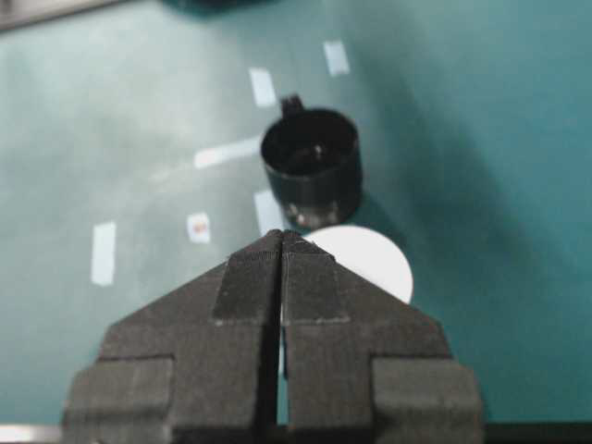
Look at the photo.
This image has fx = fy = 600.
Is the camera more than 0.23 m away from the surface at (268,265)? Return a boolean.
False
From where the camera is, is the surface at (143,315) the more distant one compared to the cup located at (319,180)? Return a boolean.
False
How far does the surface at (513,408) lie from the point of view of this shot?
About 35.1 cm.
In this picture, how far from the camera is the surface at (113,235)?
About 49.0 cm.
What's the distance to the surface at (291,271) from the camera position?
About 11.9 cm.
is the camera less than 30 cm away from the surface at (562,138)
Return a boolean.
False
